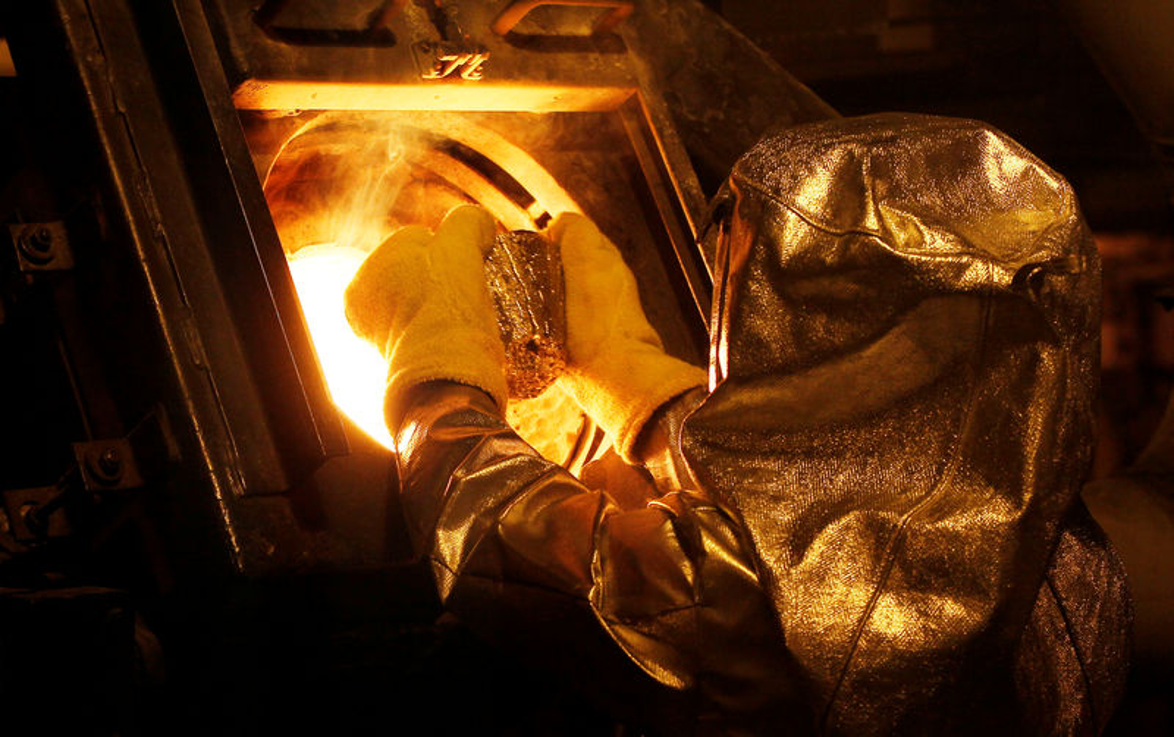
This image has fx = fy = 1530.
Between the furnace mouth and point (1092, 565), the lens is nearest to point (1092, 565).
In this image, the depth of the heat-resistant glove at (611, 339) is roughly 1.49 m.
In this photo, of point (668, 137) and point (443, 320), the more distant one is point (668, 137).
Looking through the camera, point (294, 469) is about 1.31 m away.
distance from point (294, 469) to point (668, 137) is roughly 0.59 m
